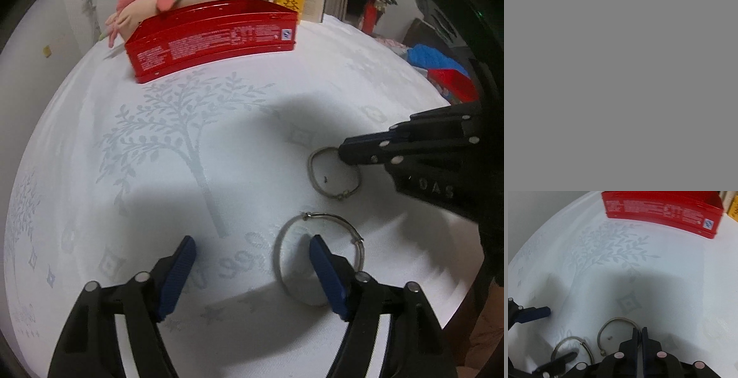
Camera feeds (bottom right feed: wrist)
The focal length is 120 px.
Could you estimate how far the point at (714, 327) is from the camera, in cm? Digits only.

10.1

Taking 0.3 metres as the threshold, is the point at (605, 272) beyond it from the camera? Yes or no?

no

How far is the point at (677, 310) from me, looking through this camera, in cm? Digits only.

12.2

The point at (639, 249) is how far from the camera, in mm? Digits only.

183

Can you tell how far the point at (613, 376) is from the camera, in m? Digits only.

0.056

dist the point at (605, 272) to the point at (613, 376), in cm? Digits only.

13.5

